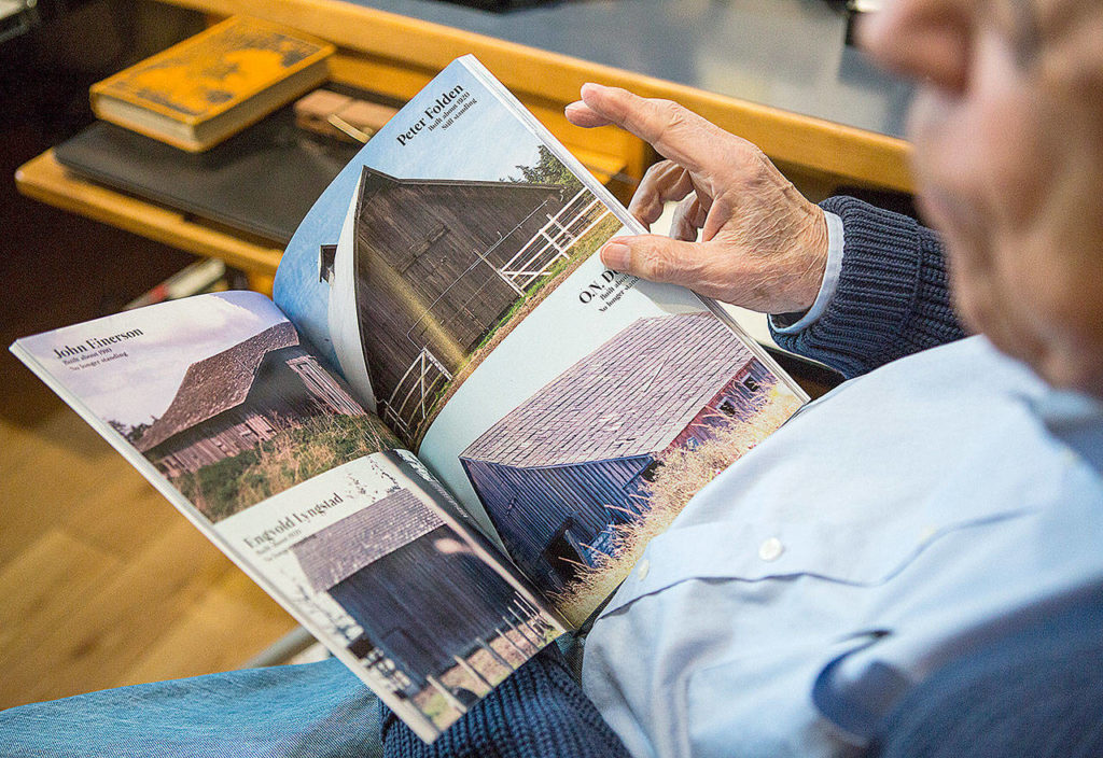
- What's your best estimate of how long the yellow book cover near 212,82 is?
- 21.0 cm.
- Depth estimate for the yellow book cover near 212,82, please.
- 95.1 cm.
